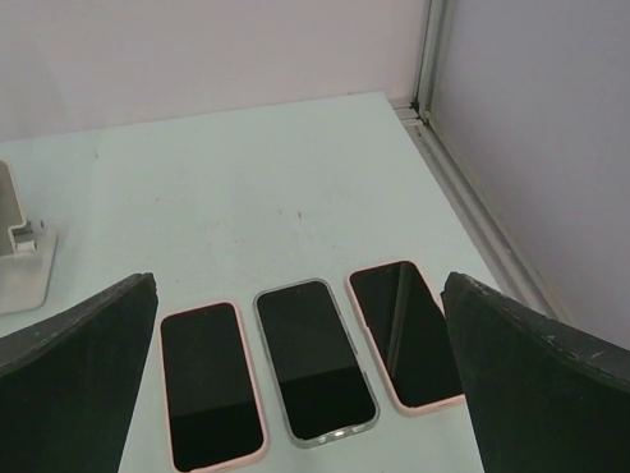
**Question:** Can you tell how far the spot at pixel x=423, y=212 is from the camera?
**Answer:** 565 mm

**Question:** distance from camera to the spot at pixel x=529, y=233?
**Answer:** 553 mm

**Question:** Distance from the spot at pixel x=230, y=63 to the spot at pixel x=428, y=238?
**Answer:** 347 mm

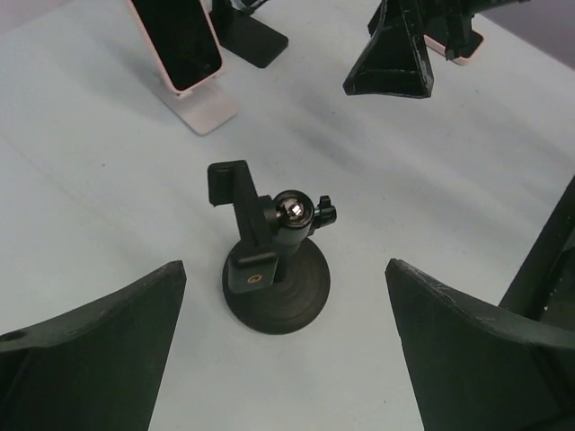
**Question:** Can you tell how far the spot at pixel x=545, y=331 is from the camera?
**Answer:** 73 mm

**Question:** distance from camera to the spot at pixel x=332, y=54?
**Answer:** 518 mm

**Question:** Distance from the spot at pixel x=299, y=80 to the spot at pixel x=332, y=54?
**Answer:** 76 mm

